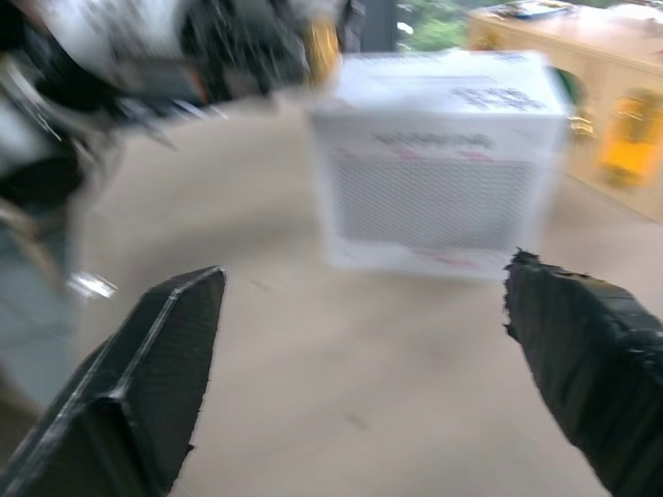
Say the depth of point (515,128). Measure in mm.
about 252 mm

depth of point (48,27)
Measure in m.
about 0.261 m

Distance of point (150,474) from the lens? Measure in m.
about 0.064 m

